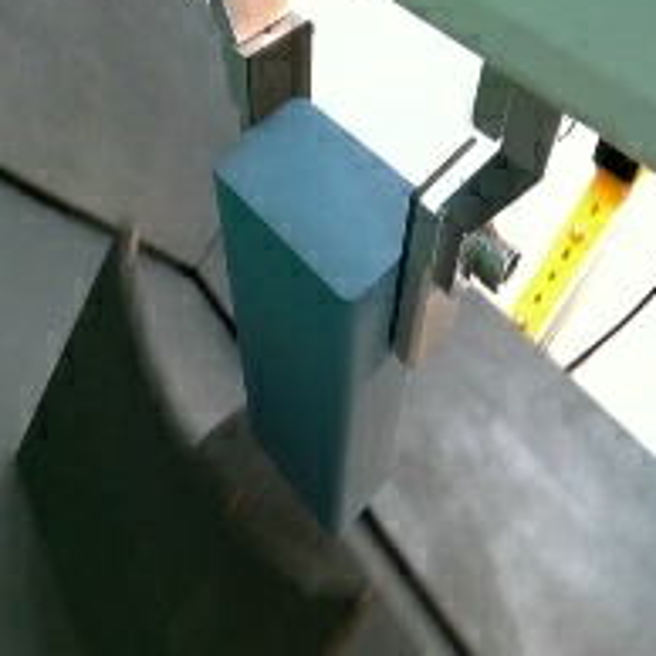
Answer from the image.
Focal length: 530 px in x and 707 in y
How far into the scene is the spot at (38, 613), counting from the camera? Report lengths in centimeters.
Its depth is about 14.5 centimeters.
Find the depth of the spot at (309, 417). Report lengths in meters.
Looks like 0.151 meters.
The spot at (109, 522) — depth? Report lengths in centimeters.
15.1 centimeters.
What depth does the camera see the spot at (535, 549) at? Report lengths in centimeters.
That's 34.2 centimeters.
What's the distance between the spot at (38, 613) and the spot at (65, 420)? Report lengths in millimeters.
About 46 millimeters, straight-line.
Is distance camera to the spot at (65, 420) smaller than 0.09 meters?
nope
